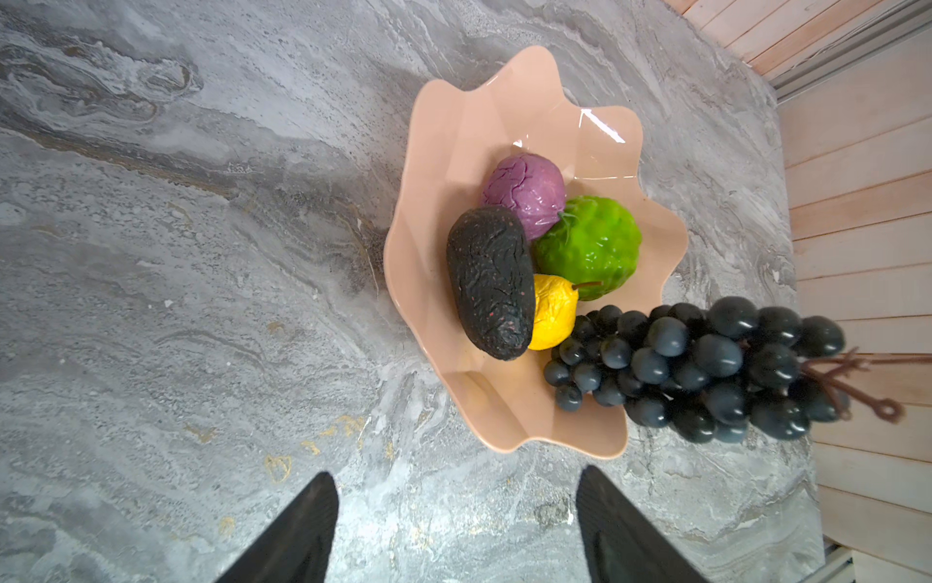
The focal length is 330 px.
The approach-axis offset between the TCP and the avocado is 0.115 m.
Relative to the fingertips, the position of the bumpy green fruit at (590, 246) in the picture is higher.
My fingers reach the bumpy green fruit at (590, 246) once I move 0.092 m to the right, 0.020 m up and 0.148 m forward.
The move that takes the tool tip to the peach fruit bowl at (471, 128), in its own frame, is 0.013 m to the right, 0.086 m up and 0.184 m forward.
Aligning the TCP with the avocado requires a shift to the right.
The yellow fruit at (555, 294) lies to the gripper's right.
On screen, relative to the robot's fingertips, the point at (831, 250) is higher.
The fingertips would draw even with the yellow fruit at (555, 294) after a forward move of 0.128 m.
